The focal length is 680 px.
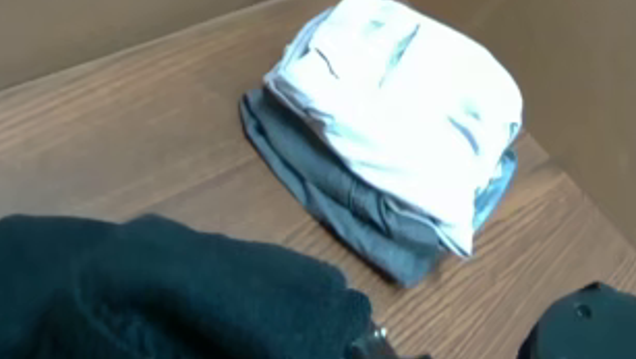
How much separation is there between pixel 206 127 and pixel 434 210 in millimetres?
251

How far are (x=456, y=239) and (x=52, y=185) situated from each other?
0.388 m

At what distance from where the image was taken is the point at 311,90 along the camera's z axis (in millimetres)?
657

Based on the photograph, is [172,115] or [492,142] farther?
[492,142]

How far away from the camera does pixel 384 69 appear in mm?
748

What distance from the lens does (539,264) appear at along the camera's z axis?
2.756 feet

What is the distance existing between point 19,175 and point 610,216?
771 mm

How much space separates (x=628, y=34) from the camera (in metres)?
0.817

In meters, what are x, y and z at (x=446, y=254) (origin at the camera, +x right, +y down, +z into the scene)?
(0.146, 0.084, 0.774)

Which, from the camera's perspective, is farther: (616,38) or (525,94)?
(525,94)

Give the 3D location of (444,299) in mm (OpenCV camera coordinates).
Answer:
(137, 129, 738)

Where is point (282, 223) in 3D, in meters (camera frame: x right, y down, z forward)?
(-0.036, 0.043, 0.690)

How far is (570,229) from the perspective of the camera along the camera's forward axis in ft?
2.970

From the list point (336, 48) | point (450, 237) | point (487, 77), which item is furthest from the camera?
point (487, 77)

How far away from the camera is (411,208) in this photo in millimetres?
680

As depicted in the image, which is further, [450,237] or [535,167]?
[535,167]

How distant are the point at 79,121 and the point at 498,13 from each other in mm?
583

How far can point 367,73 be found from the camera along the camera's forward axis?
0.739m

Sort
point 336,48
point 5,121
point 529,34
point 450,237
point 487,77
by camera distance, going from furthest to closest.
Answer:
point 529,34, point 487,77, point 336,48, point 450,237, point 5,121

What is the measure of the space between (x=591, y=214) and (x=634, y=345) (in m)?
0.742

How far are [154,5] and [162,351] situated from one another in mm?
643

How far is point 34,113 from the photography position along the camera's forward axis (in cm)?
62.5

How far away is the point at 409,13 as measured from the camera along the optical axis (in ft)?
2.566
